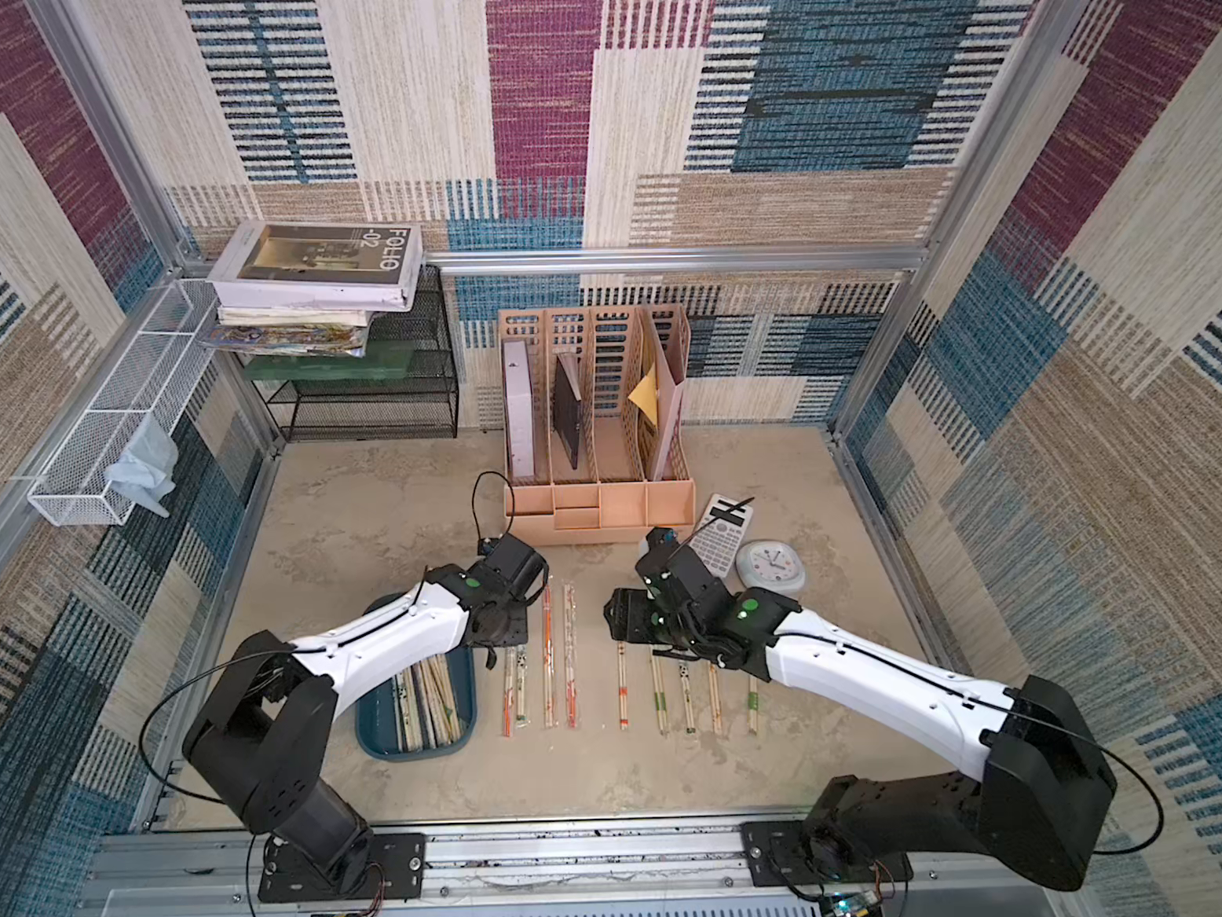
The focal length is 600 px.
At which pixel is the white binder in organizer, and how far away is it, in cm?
(517, 375), 103.9 cm
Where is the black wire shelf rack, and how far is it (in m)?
(425, 405), 1.222 m
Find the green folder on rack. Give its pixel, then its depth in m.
(383, 361), 1.036 m
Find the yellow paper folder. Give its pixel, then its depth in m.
(643, 395), 0.915 m
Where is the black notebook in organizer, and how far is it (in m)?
(566, 378), 1.070 m
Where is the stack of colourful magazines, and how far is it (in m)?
(249, 331), 0.840 m
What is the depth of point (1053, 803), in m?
0.414
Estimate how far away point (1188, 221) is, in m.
0.597
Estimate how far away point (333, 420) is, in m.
1.244
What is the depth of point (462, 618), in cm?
60.2
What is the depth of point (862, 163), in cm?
87.1
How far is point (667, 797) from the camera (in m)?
0.806
